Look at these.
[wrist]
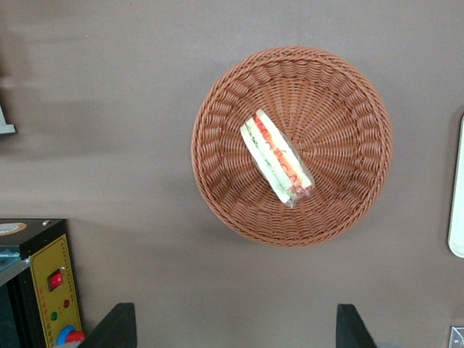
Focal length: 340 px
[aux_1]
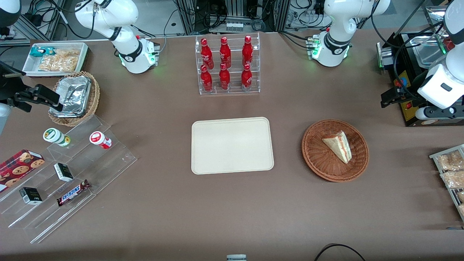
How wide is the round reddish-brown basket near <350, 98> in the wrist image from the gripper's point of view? approximately 29.0 cm
